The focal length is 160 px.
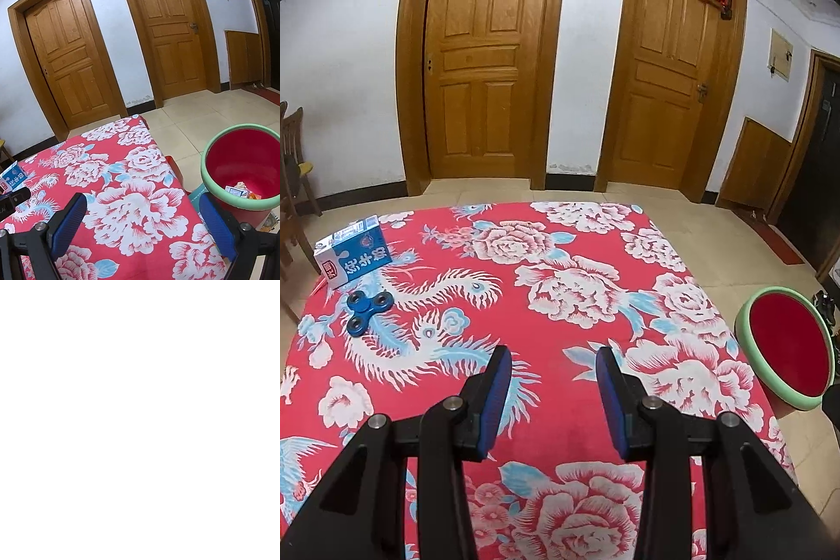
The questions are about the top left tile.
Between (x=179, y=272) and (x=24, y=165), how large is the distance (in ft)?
2.11

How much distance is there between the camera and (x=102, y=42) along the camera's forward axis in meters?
1.43

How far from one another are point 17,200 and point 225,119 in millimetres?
1616

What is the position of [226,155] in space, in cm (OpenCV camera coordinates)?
(25.6, 4.2, 41.5)

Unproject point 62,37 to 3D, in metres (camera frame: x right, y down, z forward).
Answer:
(-0.956, -1.287, 1.469)

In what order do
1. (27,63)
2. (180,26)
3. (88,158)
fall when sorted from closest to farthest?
1. (88,158)
2. (27,63)
3. (180,26)

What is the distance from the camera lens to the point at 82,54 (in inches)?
64.47

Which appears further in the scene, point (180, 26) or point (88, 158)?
point (180, 26)

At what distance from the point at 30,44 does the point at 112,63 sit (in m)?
1.16

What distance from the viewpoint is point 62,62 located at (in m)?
1.65

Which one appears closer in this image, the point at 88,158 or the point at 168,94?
the point at 88,158

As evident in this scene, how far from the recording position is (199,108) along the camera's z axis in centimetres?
169.9

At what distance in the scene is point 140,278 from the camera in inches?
5.79

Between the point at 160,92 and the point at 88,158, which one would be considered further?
the point at 160,92

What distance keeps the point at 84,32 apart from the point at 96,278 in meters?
2.08

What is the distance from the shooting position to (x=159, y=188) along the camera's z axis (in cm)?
27.3

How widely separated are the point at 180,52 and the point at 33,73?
1849 mm

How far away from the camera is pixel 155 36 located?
1.65m

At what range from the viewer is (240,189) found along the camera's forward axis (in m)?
0.41

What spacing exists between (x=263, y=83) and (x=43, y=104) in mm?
3183

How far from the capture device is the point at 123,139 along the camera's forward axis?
1.484ft

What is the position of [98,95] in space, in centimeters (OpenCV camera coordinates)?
(-54.0, -58.0, 194.3)

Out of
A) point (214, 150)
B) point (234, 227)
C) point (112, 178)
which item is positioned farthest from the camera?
point (214, 150)
